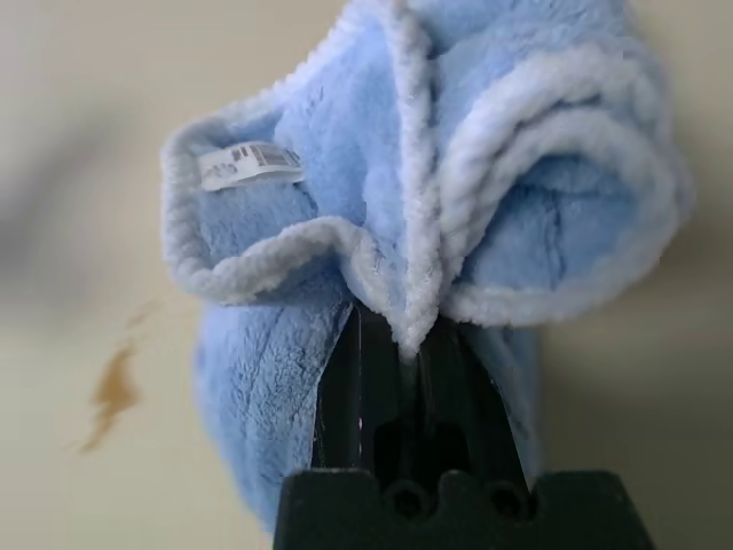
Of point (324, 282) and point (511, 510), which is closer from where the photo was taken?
point (511, 510)

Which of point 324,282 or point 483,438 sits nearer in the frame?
point 483,438

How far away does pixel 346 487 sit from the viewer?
0.06 m

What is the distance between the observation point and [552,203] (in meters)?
0.10

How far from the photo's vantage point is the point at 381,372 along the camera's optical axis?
88 millimetres

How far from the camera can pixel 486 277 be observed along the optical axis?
3.96 inches

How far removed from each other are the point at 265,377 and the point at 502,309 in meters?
0.06

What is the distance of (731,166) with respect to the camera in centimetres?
12.2

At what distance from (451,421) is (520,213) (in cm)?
4.7

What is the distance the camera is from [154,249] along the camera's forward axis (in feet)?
0.70

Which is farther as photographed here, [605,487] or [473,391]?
[473,391]

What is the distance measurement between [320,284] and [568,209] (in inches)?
2.28

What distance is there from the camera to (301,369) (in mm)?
107

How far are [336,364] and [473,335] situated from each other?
3.6 centimetres

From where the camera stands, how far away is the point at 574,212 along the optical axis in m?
0.10

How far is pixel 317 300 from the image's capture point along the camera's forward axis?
0.11m

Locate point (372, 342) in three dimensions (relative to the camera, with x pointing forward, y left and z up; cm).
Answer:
(9.5, -0.3, -1.4)

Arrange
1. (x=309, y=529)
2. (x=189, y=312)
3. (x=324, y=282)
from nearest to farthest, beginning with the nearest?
1. (x=309, y=529)
2. (x=324, y=282)
3. (x=189, y=312)

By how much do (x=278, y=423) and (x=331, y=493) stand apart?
0.05m

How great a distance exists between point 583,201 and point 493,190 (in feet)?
0.07

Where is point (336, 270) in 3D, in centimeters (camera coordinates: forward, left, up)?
(10.8, 0.6, 0.1)

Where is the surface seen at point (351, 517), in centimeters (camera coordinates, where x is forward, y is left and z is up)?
(5.8, 0.1, -3.1)

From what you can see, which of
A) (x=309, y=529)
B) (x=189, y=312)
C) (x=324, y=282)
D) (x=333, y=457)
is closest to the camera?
(x=309, y=529)
